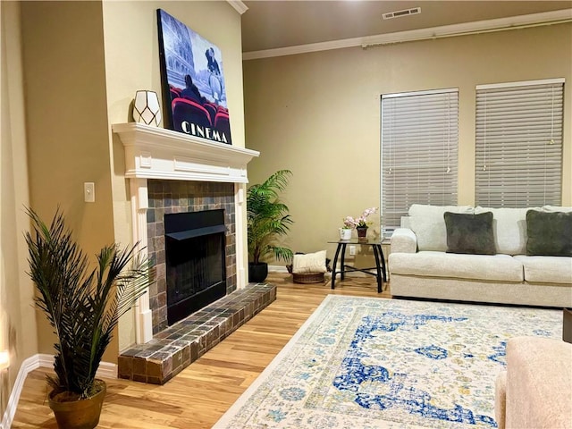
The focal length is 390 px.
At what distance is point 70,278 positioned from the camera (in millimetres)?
1875

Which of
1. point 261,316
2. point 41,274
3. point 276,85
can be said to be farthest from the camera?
point 276,85

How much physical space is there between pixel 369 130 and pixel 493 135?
4.55ft

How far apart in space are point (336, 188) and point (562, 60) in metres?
2.77

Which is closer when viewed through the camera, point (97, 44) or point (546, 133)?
point (97, 44)

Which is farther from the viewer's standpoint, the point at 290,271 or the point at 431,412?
the point at 290,271

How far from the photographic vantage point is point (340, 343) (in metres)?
2.79

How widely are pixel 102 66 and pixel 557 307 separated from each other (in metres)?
4.03

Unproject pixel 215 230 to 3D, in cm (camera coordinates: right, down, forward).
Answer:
(-60, 13, 333)

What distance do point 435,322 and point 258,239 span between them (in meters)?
2.26

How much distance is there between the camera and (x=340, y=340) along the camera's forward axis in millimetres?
2844

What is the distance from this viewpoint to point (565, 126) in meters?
4.21

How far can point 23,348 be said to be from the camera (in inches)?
92.7

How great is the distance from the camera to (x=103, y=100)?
225 centimetres

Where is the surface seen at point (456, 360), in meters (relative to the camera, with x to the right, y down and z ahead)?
(1.07, 0.92, 2.47)

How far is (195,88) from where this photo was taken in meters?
3.02

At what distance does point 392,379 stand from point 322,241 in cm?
288

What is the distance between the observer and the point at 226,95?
11.8 ft

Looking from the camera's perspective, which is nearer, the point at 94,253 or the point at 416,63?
the point at 94,253

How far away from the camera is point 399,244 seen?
12.8 feet

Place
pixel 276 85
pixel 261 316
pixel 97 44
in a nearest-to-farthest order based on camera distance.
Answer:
pixel 97 44 → pixel 261 316 → pixel 276 85

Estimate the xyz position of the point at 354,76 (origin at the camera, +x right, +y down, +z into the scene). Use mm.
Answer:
(843, -1703, 4836)

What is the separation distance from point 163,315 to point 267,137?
3.15 metres
